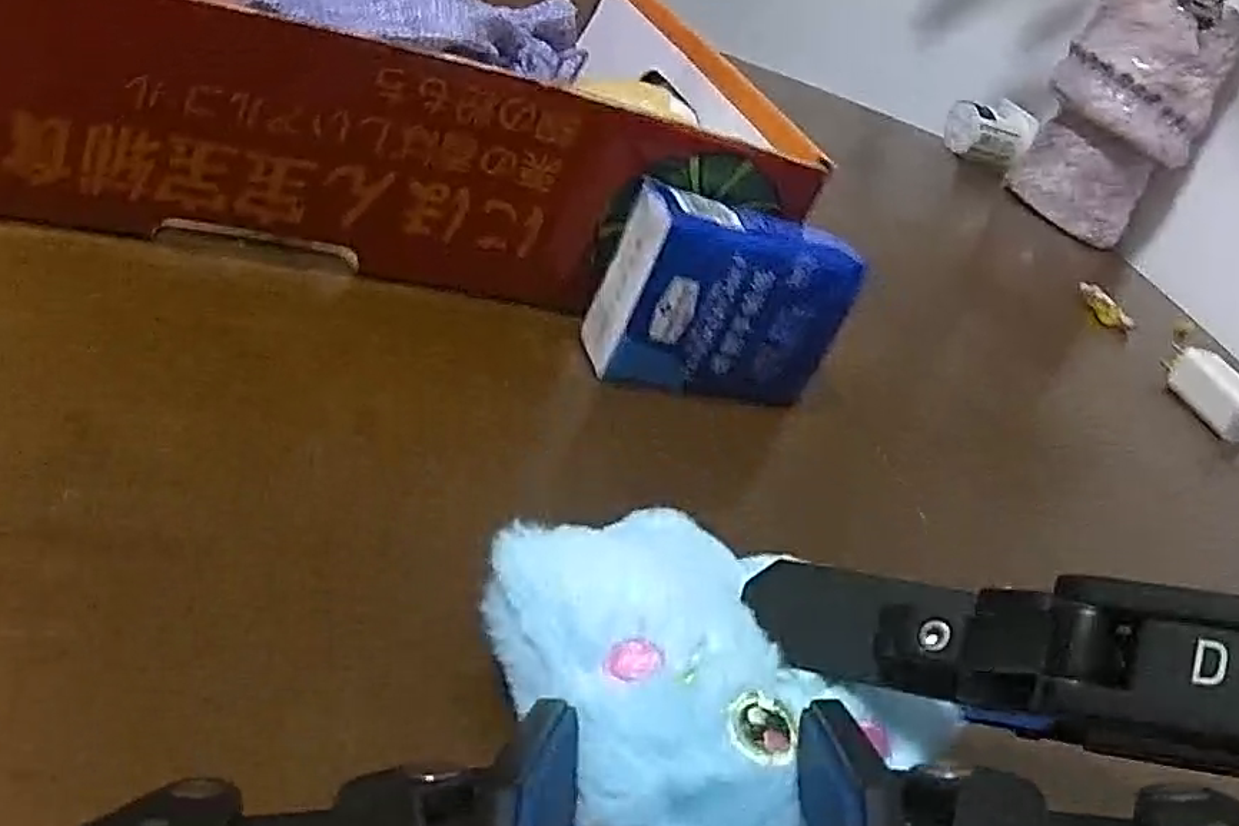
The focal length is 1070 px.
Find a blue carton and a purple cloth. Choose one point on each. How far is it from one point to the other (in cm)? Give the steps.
Blue carton: at (727, 315), depth ≈ 30.7 cm
Purple cloth: at (394, 2), depth ≈ 31.9 cm
Difference across the image ≈ 15.3 cm
Depth difference = 31.9 - 30.7 = 1.2 cm
Total distance = sqrt(difference across the image^2 + depth difference^2) = sqrt(15.3^2 + 1.2^2) = 15.3 cm
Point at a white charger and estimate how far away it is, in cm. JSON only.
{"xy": [1209, 388], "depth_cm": 56.8}
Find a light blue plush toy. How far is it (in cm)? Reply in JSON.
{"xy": [643, 649], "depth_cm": 16.5}
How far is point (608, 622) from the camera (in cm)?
16.8
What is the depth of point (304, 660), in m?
0.182
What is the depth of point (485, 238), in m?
0.300
